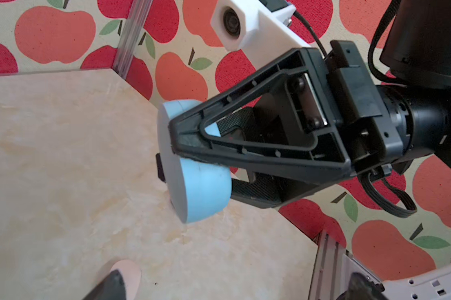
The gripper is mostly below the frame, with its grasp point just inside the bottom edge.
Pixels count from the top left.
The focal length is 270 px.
> How much more must the gripper move forward for its fingers to be level with the light blue pebble-shaped charging case at (201, 195)?
around 1.8 in
> gripper pushed 4 in where it points... still short of the pink case at (133, 272)?
yep
> Is the target, the light blue pebble-shaped charging case at (201, 195), left or right of where the fingers are?
left
> How far left or right of the fingertips is the pink case at (133, 272)?
left 5.2 in
